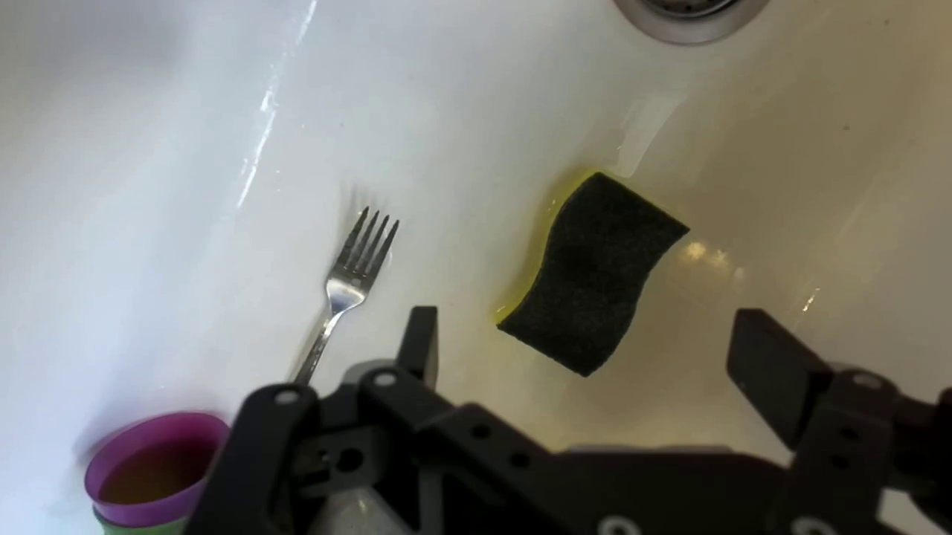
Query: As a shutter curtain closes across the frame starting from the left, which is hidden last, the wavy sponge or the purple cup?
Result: the wavy sponge
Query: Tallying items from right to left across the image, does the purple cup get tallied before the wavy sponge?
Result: no
